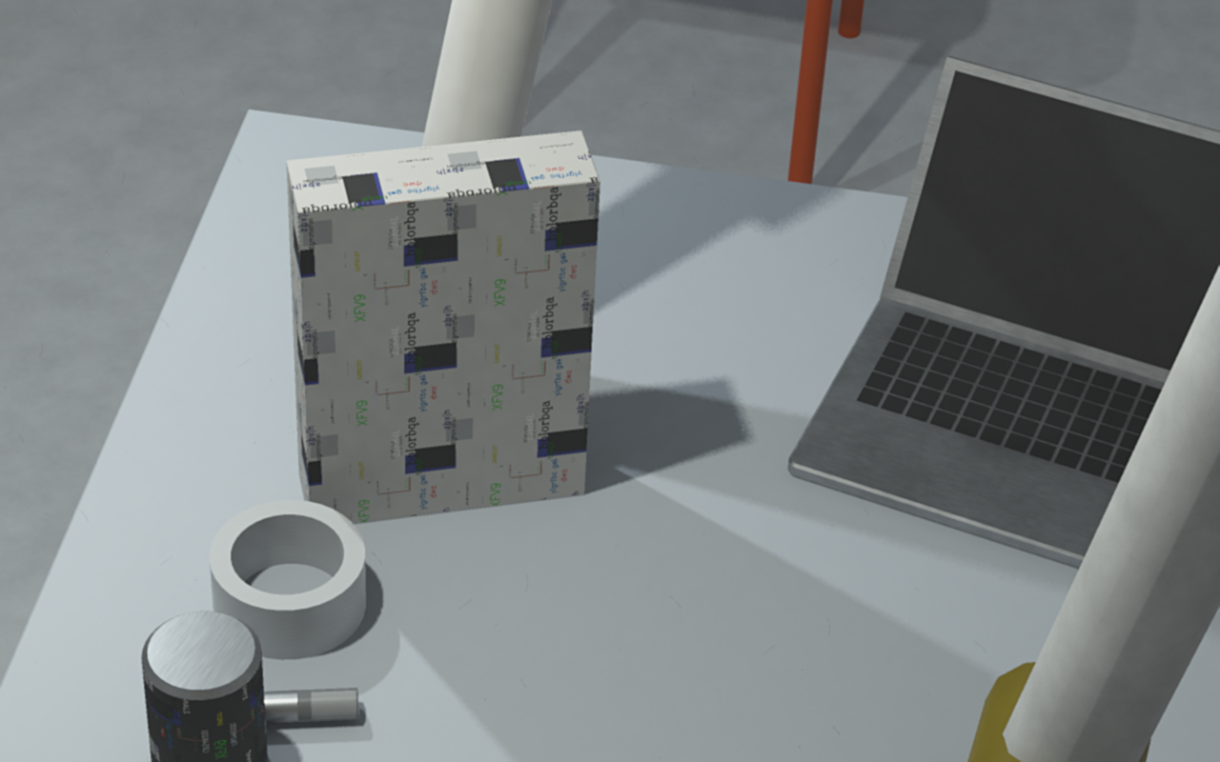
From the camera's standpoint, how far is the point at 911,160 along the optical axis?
3386 millimetres

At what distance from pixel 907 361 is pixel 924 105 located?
53.17 inches

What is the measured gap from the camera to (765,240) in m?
2.286

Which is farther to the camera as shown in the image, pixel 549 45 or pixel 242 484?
pixel 549 45

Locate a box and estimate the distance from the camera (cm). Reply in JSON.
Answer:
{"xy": [443, 324], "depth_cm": 192.4}

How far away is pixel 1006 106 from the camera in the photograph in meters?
2.176

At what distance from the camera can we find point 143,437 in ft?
6.846

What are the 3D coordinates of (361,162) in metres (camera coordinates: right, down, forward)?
(-0.161, -0.142, 1.876)

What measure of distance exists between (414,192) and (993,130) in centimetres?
53.3

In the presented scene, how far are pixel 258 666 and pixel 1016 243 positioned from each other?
2.351 feet

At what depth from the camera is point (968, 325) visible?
2201 mm

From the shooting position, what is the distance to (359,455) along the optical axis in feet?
6.520

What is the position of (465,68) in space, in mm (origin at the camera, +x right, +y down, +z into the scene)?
(-99, -216, 1988)

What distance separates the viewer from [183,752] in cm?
179.8

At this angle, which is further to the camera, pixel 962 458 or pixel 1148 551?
pixel 962 458

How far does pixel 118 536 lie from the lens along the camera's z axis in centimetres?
201.1

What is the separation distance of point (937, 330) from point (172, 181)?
1.347m

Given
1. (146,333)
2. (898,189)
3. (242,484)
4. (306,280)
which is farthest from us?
(898,189)
